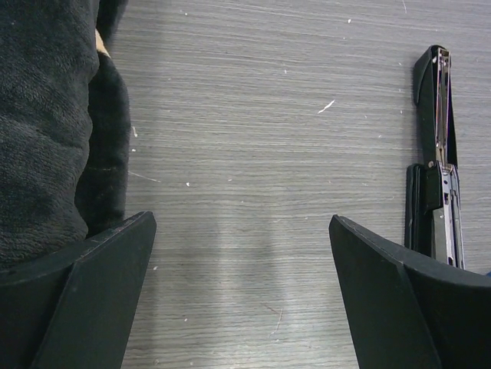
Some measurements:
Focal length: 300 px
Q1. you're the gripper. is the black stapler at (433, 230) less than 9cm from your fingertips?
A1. No

